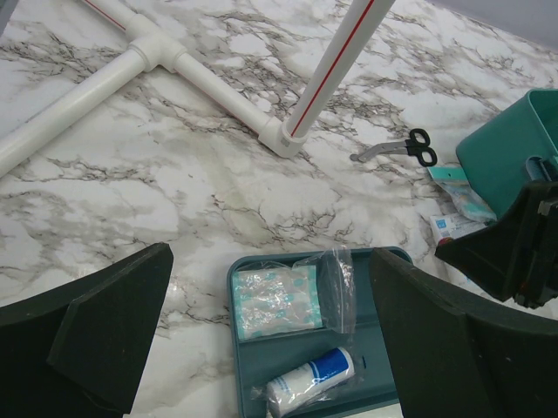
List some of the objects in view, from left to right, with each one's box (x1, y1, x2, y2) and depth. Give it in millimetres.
1. white PVC pipe frame: [0, 0, 395, 177], 379 mm
2. teal plastic tray: [228, 247, 411, 418], 330 mm
3. teal plastic packet: [232, 263, 323, 340], 348 mm
4. clear plastic bag: [233, 247, 364, 418], 355 mm
5. white and blue bottle: [267, 347, 355, 418], 300 mm
6. black-handled scissors: [350, 128, 438, 167], 500 mm
7. teal plastic packet: [428, 167, 497, 223], 498 mm
8. green plastic bin: [456, 90, 558, 218], 449 mm

